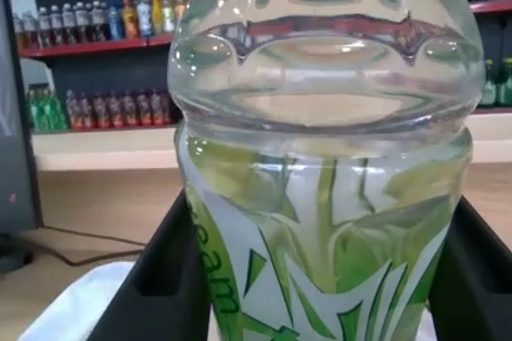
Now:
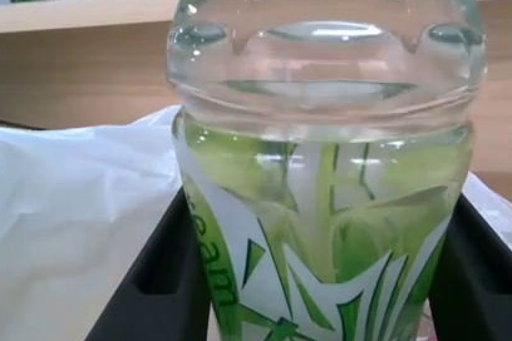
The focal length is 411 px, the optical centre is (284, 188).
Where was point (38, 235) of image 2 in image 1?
hidden
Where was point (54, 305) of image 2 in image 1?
out of view
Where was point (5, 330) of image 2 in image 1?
out of view
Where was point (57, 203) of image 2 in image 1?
hidden
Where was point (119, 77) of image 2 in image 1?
[143, 191]
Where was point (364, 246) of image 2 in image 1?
moved
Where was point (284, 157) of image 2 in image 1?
moved
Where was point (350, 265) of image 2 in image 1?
moved
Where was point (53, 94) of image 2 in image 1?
[89, 203]
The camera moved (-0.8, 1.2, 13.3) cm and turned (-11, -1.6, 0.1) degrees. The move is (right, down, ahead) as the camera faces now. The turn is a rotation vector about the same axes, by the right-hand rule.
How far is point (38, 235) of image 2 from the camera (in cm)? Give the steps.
In image 1: hidden, so can't triangulate
Estimated depth ≈ 12.1 cm
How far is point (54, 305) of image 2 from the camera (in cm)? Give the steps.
In image 1: out of view, so can't triangulate
Estimated depth ≈ 14.4 cm
